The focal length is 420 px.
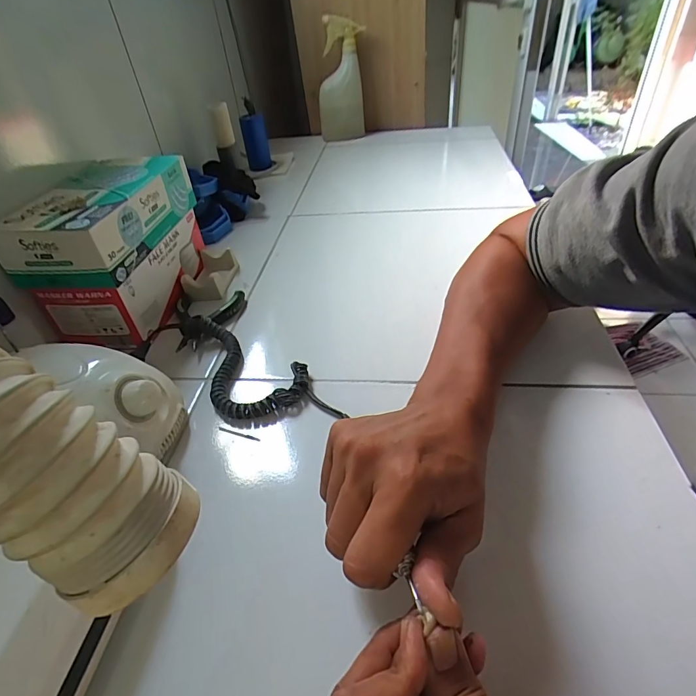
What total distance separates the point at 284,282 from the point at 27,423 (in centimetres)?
72.2

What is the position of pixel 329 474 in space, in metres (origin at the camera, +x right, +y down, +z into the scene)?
(-0.012, 0.080, 0.264)

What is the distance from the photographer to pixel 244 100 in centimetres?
90.3

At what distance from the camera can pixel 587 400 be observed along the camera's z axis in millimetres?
380

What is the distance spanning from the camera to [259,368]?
3.317 ft

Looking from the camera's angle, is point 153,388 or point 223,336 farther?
point 223,336

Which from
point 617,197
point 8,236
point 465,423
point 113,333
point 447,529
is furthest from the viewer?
point 113,333

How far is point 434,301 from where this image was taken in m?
1.110

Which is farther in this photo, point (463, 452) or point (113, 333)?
point (113, 333)

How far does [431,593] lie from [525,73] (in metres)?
1.314

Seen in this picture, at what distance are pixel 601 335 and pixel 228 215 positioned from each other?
0.570 metres

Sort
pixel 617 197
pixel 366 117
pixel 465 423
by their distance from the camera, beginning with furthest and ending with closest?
pixel 366 117 > pixel 617 197 > pixel 465 423

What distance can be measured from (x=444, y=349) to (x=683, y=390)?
1582 mm

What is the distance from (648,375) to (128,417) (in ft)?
5.681

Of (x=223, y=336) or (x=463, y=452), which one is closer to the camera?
(x=463, y=452)

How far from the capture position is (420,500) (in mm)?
212

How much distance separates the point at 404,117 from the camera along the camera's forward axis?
44.38 inches

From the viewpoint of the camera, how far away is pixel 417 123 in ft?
3.787

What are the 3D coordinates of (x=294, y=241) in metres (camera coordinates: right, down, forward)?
(-0.095, -0.188, 0.756)

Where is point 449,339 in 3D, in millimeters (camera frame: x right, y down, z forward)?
(83, -6, 350)

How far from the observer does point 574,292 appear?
14.36 inches

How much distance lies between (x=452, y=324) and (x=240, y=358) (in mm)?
221

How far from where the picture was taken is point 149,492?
0.556 ft
